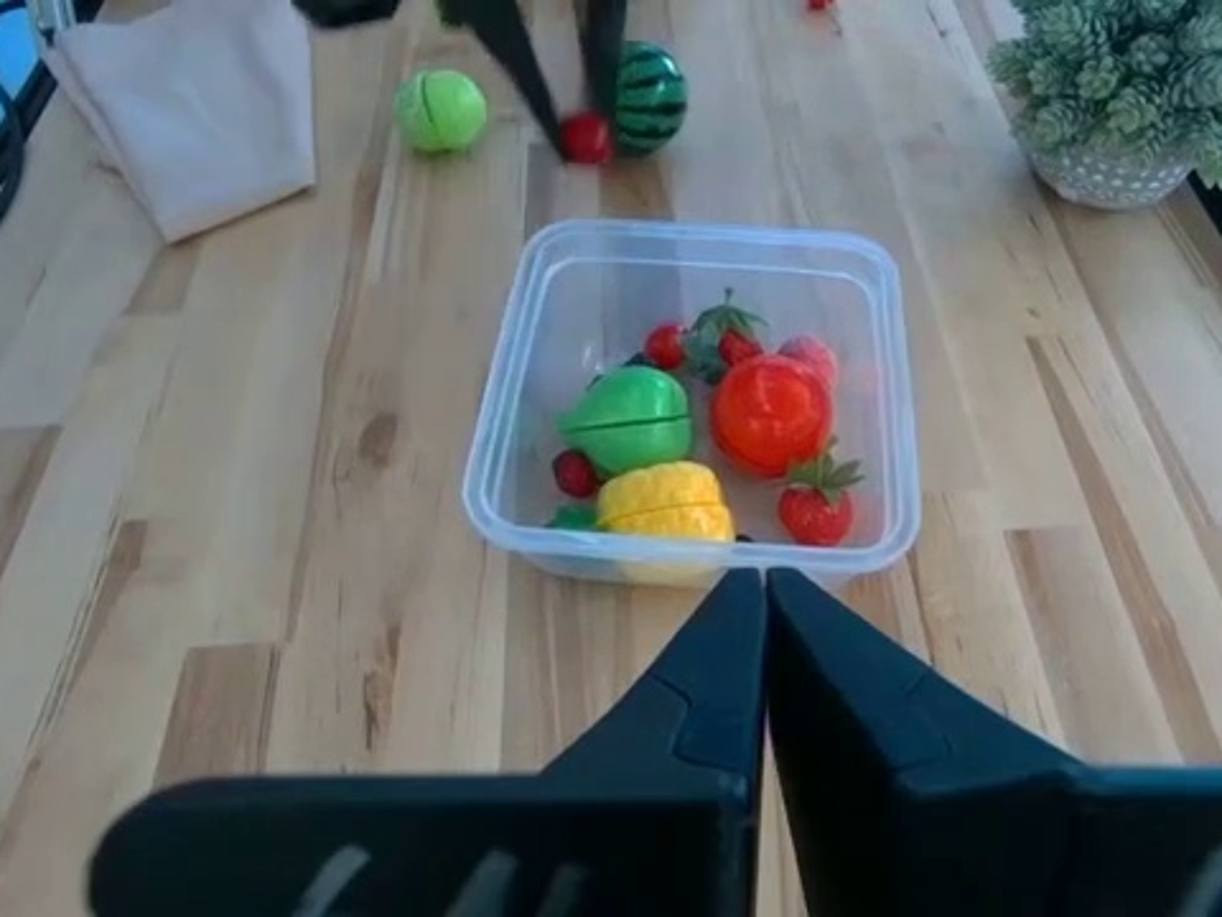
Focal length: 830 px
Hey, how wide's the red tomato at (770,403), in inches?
roughly 2.1 in
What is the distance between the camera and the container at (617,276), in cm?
roughly 39.9 cm
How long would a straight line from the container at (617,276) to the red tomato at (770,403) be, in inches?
roughly 4.0 in
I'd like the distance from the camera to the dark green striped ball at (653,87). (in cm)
roughly 47.4 cm
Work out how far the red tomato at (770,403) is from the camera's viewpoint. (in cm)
roughly 36.1 cm
